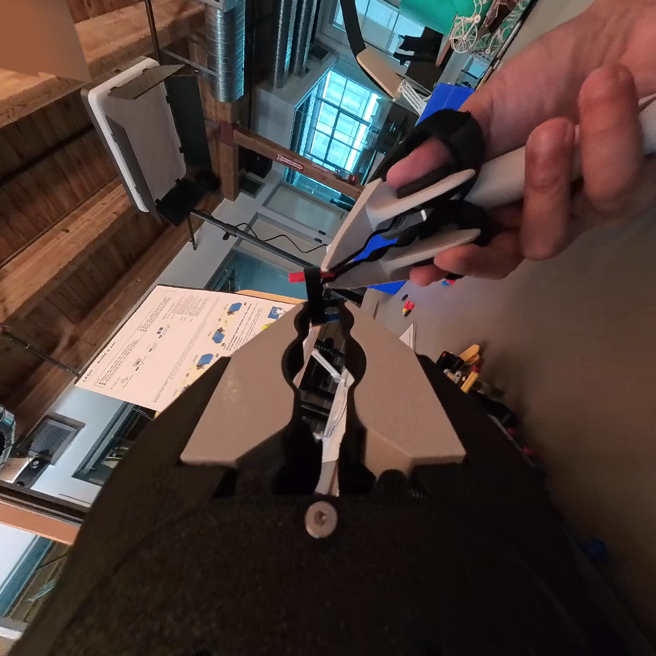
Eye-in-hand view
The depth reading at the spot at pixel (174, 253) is 173.3 inches.
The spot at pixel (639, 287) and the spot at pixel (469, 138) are 4.7 inches apart.
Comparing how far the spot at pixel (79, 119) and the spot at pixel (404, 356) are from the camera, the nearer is the spot at pixel (404, 356).
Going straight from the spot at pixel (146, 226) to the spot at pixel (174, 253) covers 20.9 inches.
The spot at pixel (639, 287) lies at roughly 5.7 inches from the camera.
